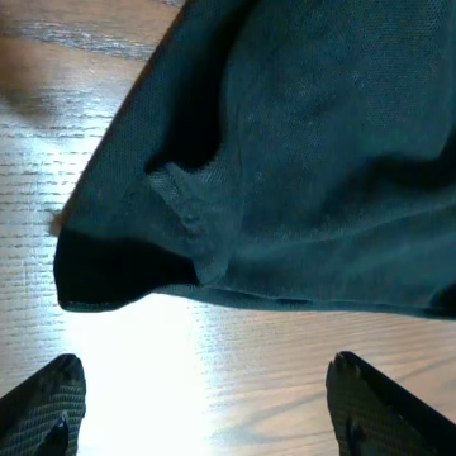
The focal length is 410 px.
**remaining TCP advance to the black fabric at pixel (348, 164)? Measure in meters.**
0.08 meters

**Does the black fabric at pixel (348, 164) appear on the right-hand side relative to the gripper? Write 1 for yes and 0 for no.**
1

